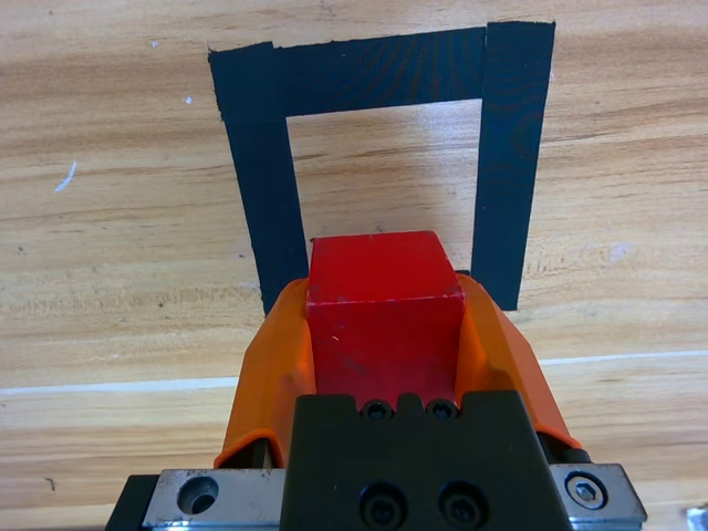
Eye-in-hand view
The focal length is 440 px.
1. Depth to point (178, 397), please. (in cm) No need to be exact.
20
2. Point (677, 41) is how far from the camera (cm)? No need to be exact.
13
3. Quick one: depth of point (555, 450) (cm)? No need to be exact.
8
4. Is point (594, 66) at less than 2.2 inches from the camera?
No
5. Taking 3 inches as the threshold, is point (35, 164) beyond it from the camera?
Yes
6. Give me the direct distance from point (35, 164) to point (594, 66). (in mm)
184
